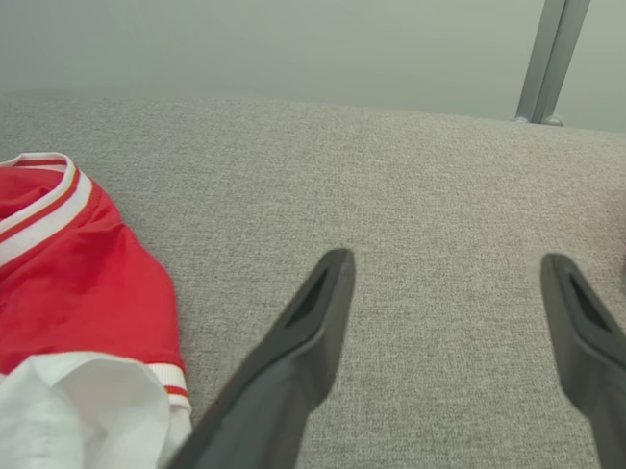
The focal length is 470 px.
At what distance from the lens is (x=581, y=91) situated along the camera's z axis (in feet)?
2.052

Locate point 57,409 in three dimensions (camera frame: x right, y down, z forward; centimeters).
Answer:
(-6.8, 4.8, 14.2)

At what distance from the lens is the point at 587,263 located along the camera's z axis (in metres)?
0.250

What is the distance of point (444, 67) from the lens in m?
0.609

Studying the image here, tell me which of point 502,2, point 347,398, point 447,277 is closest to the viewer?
point 347,398

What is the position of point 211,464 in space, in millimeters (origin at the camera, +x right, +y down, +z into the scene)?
(-13, 31, 67)

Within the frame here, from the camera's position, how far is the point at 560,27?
571 mm

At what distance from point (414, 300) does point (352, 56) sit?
1.492 feet

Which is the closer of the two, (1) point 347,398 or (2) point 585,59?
(1) point 347,398

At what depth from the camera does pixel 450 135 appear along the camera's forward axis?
0.373 m

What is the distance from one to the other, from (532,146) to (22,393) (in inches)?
14.11

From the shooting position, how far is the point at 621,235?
0.270m

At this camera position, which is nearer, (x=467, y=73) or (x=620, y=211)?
(x=620, y=211)

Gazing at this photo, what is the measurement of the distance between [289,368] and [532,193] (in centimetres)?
27.8

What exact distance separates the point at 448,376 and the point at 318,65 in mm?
503

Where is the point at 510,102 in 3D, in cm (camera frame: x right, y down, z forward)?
(28.2, -19.5, 63.9)

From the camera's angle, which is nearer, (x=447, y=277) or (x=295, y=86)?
(x=447, y=277)

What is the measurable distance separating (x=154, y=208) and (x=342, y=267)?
8.54 inches

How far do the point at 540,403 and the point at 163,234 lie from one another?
0.211 meters

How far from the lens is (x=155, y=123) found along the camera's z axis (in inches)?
14.71

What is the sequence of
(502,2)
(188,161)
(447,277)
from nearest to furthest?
(447,277), (188,161), (502,2)

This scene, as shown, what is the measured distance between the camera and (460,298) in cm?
23.4

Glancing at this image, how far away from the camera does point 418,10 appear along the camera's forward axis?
1.852 ft
